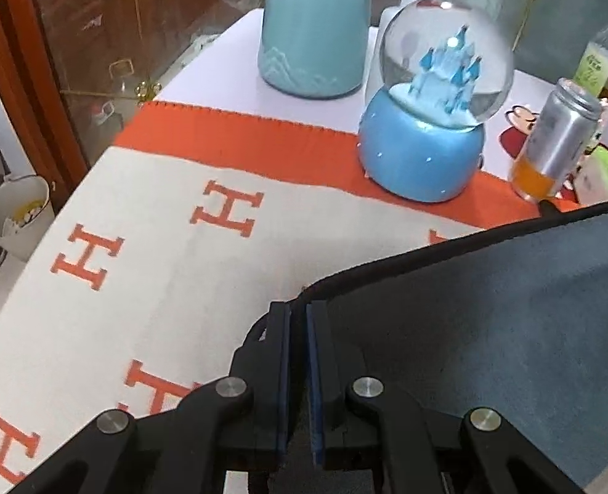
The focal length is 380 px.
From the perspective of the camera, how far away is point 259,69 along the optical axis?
386 mm

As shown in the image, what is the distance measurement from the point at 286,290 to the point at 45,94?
0.966 m

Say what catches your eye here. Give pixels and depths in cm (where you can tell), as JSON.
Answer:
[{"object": "blue snow globe", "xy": [434, 121], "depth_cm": 24.2}, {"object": "towel", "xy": [496, 324]}, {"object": "teal jar", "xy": [314, 31], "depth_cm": 30.1}]

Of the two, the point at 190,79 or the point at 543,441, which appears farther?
the point at 190,79

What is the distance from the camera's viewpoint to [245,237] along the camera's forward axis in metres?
0.259

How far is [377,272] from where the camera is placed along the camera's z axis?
0.134 m

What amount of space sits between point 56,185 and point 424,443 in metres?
1.282

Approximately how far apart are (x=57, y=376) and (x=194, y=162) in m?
0.195

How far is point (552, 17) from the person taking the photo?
436 mm

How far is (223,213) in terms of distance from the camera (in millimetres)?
269

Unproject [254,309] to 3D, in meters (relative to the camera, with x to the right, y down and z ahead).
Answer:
(-0.030, 0.038, 0.228)

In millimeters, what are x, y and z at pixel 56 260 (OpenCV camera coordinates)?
(-177, 13, 231)

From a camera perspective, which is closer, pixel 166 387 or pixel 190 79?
pixel 166 387

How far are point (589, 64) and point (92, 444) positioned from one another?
0.569 m

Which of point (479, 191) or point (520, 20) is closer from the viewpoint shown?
point (479, 191)

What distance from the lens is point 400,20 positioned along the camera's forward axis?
0.702 feet

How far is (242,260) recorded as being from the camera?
9.79 inches

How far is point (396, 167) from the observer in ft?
0.875
